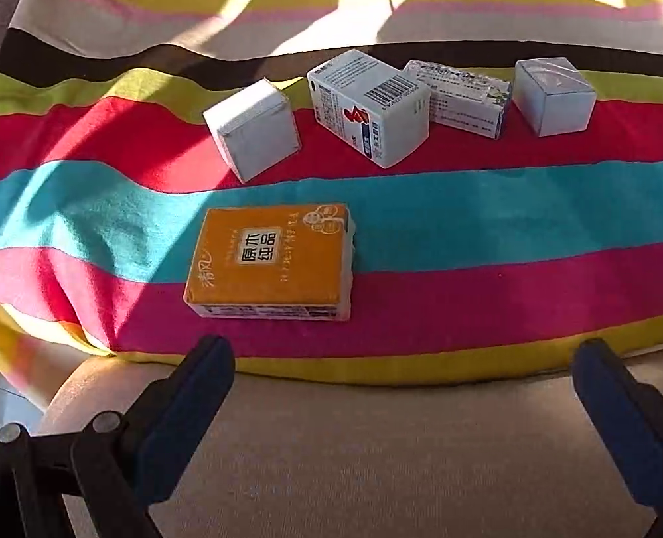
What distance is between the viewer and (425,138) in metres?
0.235

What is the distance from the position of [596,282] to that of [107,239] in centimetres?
26.6

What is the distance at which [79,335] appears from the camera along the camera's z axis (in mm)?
203

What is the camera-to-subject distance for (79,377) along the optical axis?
201mm

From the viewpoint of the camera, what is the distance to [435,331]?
0.588 ft

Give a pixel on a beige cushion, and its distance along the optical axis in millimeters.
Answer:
(398,468), 134 millimeters

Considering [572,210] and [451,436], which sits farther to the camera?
[572,210]

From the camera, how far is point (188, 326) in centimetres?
20.1

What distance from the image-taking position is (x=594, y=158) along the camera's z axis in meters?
0.210

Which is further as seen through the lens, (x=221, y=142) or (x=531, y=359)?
(x=221, y=142)

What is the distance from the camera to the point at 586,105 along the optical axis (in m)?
0.203

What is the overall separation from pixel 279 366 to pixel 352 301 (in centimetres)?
4.6

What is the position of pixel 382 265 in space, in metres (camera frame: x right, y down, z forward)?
(0.025, -0.002, 0.200)

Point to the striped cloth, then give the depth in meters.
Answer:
(531,217), 0.199 meters

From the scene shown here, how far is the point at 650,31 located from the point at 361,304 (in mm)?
413

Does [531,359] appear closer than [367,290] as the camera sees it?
Yes

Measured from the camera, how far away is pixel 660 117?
0.220m

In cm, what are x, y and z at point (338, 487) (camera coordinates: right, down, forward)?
(-0.1, 7.8, 13.1)

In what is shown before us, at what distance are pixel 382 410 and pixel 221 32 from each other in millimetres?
359
